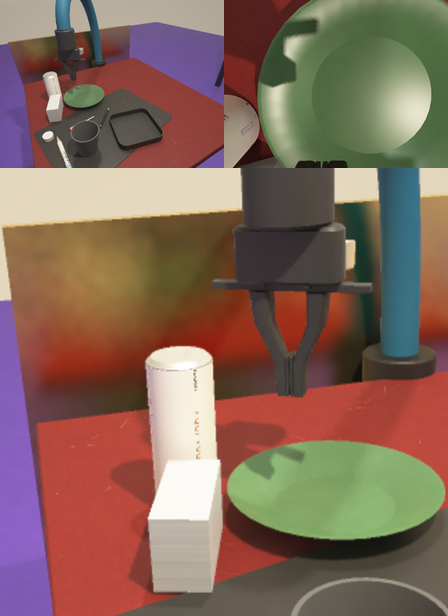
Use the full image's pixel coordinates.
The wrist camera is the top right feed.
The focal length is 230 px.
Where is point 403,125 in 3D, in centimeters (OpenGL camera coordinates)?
(5.8, -3.5, -19.1)

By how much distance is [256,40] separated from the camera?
188mm

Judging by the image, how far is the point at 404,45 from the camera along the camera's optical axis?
0.178 meters

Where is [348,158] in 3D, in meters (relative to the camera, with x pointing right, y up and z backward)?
(0.011, -0.063, -0.195)

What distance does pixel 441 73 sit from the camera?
17.8cm

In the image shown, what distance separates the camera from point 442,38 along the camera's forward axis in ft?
0.548

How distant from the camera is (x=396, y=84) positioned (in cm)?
18.5

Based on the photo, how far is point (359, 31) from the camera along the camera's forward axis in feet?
0.576

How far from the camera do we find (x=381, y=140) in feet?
0.636

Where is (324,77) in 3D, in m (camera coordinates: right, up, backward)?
(-0.009, 0.006, -0.185)

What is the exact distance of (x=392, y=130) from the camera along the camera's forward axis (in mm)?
192

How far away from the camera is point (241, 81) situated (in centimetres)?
19.5
